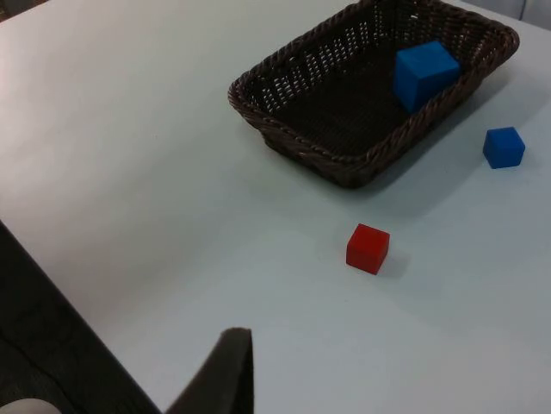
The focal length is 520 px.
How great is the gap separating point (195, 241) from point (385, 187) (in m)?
0.200

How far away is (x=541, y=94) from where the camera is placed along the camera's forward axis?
0.615m

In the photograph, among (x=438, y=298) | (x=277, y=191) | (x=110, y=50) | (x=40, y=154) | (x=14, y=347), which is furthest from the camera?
(x=14, y=347)

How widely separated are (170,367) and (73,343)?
37.79 inches

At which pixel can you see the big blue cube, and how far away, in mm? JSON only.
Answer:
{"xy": [424, 75], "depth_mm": 545}

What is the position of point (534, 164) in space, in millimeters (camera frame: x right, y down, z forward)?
(265, -59, 542)

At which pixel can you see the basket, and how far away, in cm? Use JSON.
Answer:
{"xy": [293, 142], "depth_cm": 49.8}

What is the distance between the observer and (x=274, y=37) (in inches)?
29.28

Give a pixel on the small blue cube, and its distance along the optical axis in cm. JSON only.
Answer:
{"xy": [504, 147], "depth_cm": 52.0}

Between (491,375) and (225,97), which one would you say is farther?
(225,97)

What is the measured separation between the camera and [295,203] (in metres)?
0.531

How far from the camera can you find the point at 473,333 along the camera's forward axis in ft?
1.386

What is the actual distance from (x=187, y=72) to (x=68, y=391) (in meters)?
0.840

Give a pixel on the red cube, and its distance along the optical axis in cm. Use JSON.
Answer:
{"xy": [368, 248], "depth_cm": 45.1}

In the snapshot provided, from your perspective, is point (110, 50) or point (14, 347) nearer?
point (110, 50)

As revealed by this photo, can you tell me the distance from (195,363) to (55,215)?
23.6 centimetres

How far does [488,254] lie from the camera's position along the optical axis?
0.472 meters

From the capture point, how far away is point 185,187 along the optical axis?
0.560 m

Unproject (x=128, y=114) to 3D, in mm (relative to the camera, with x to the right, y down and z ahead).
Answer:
(-180, -133, 652)

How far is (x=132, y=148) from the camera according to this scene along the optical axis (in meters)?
0.608

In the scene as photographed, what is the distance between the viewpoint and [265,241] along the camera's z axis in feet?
1.645
